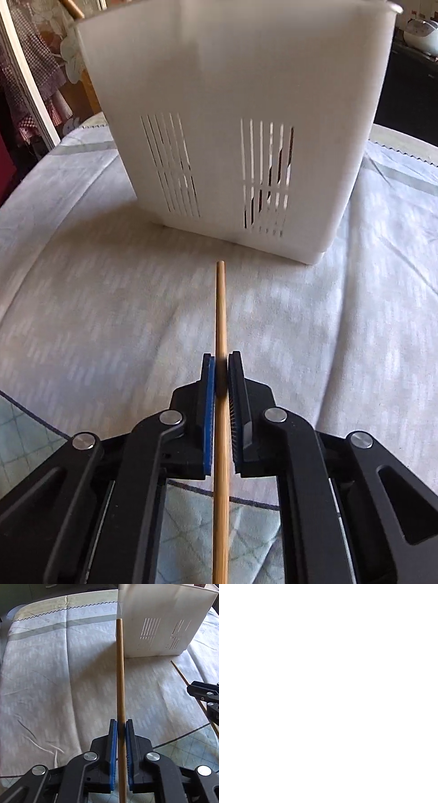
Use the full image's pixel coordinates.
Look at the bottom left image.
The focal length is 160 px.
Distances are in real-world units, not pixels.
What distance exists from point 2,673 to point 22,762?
0.175m

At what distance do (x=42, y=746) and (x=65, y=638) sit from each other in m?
0.212

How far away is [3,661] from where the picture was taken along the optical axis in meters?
0.284

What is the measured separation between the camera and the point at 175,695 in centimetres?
26.5

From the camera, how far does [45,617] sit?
0.346 m

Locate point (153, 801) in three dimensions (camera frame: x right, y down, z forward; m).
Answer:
(0.060, 0.154, 0.190)

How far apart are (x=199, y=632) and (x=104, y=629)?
23.4cm

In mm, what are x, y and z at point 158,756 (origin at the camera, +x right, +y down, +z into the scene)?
(25, 34, 80)

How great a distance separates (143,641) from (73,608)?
22.2 cm

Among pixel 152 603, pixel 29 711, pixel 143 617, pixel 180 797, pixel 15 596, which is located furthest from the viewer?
pixel 15 596

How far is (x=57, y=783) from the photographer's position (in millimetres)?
69

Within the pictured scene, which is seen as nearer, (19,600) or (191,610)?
(191,610)

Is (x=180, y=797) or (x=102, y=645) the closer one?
(x=180, y=797)

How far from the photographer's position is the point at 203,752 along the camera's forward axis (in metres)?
0.221

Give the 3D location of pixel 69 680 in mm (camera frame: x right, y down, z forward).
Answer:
(-68, -22, 272)

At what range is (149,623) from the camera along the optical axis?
217mm

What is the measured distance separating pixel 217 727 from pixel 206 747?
44 mm

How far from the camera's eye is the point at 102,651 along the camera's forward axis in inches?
11.85

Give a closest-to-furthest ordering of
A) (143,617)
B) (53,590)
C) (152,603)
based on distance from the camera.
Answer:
(152,603)
(143,617)
(53,590)

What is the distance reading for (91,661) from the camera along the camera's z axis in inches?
11.38

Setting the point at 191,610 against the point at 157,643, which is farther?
the point at 157,643

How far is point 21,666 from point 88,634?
0.148 meters

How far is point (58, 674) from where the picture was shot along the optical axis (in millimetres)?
276
